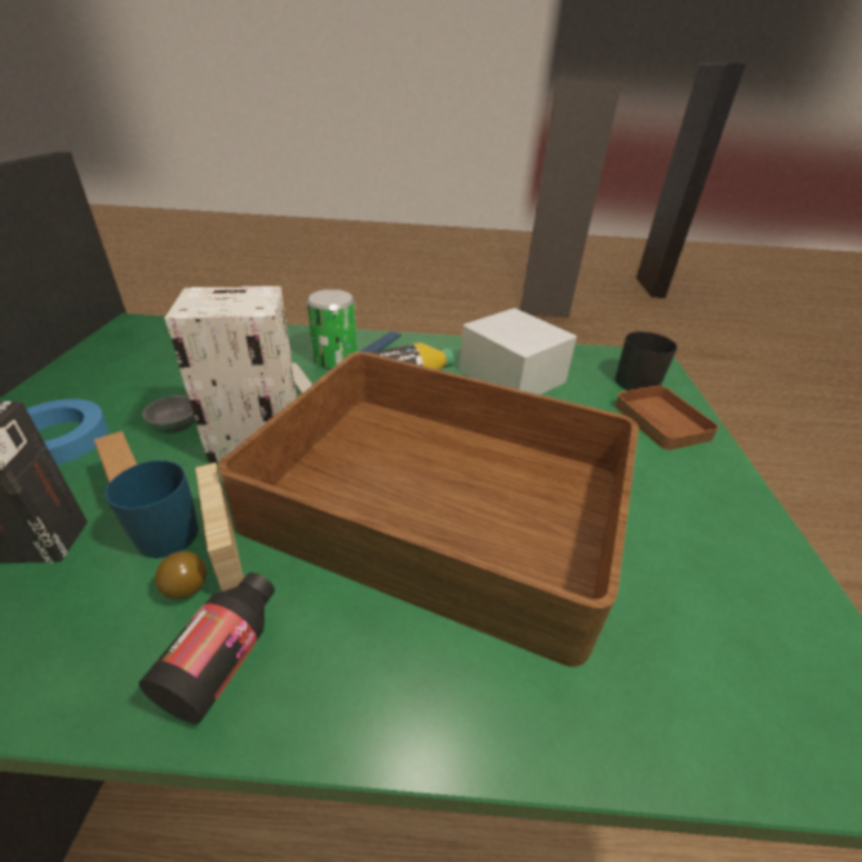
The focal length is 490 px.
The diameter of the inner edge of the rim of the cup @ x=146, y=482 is 2.6 inches.
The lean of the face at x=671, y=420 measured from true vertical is 90 deg.
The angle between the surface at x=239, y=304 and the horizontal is 0 deg.
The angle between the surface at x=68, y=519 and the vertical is 0 deg.
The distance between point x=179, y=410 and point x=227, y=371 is 8.0 inches.
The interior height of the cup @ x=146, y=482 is 2.7 inches.
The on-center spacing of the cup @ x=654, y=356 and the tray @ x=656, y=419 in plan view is 4.3 inches.
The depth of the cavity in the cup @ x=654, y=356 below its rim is 2.8 inches.
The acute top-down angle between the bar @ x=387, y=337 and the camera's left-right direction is 60 deg.
